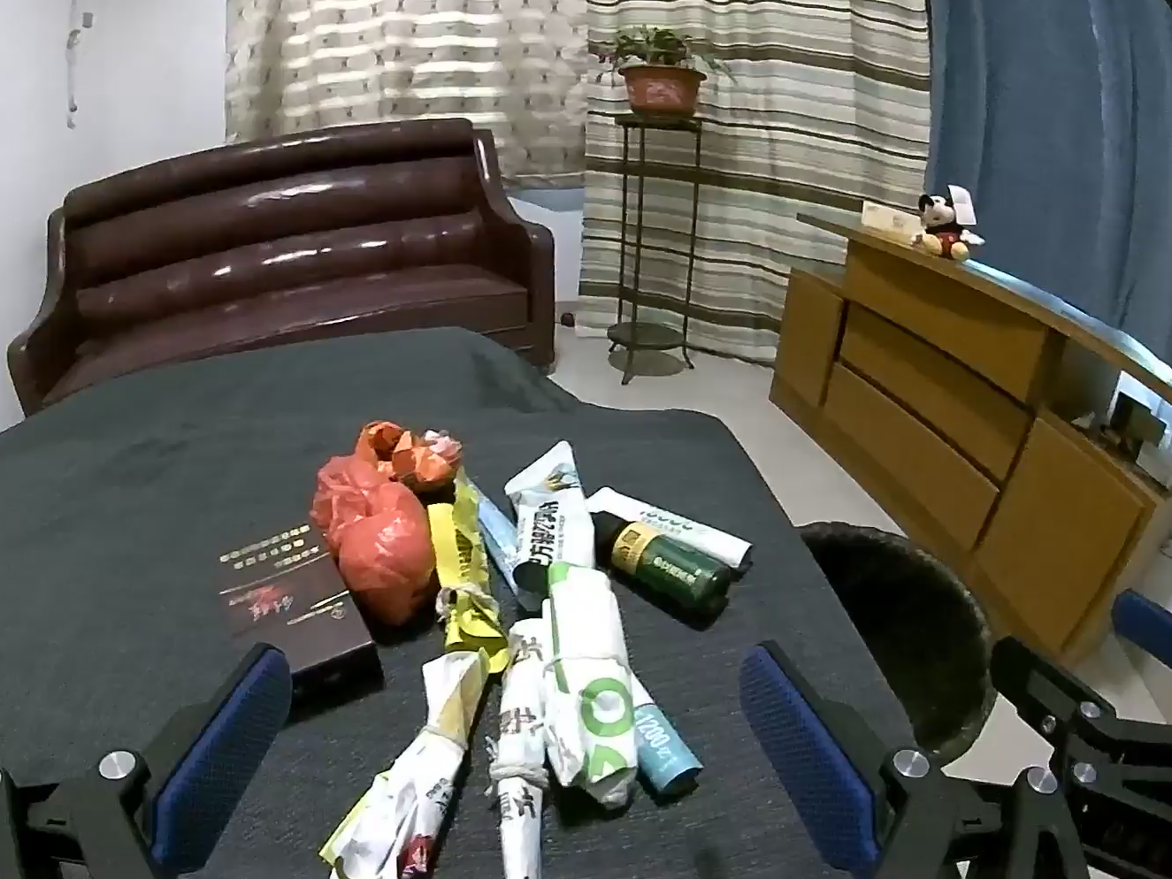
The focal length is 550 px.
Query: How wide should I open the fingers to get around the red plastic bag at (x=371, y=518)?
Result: approximately 0.038 m
